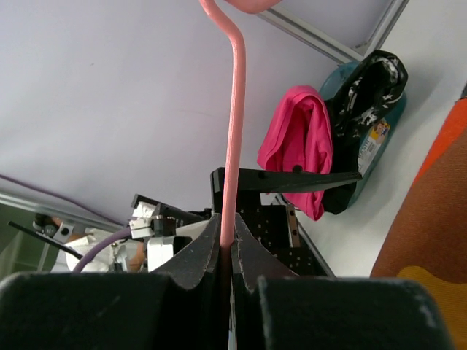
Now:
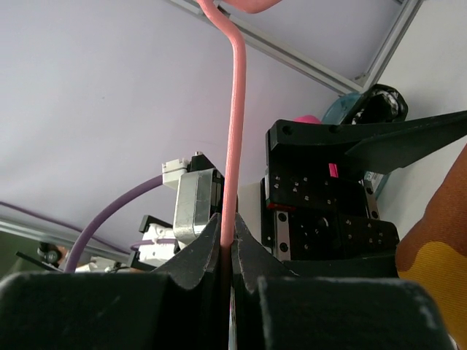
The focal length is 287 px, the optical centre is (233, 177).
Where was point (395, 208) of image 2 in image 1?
[389, 180]
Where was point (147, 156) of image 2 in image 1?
[140, 127]
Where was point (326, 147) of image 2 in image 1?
moved
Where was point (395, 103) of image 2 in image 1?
[394, 71]
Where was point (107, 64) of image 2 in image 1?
[96, 28]
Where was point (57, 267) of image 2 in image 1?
[52, 238]
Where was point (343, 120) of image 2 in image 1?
[340, 89]
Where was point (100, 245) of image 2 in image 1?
[94, 216]
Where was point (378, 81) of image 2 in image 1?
[379, 49]
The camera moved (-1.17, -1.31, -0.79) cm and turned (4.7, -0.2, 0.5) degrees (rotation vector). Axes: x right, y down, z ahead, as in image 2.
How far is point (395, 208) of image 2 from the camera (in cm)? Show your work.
Match in image 1: (389, 180)
Lens distortion: small
With the camera's turn undone = (389, 180) rotated by (-4.7, 0.2, -0.5) degrees = (391, 202)
Disparity in y = 202 − 208 = -6 px, too small to triangulate
Depth ≈ 57.9 cm
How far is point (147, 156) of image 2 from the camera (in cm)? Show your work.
Match in image 1: (140, 127)
Lens distortion: small
With the camera's turn undone = (140, 127) rotated by (-4.7, 0.2, -0.5) degrees = (142, 152)
Disparity in x = 142 − 147 = -5 px, too small to triangulate
Depth ≈ 80.4 cm
